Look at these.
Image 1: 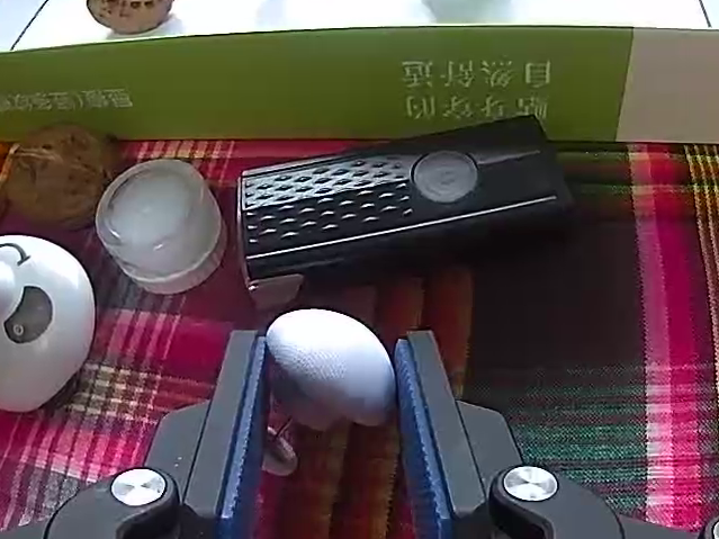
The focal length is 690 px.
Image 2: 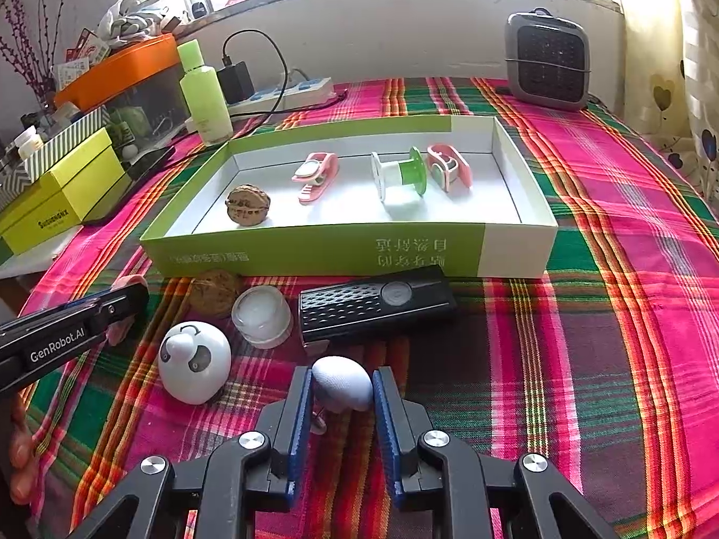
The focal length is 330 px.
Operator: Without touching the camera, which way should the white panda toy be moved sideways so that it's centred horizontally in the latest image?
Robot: Right
